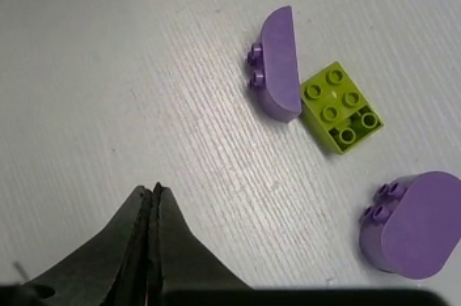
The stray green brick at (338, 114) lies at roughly 0.30 m from the camera.
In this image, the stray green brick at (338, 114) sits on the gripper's right.
